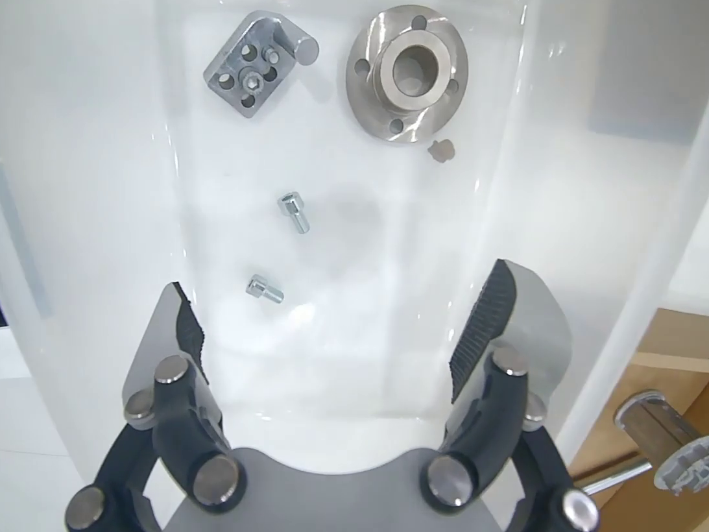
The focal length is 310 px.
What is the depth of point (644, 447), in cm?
20.7
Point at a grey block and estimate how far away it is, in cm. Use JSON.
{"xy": [259, 62], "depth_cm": 13.9}
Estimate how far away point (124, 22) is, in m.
0.135
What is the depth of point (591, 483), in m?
0.263
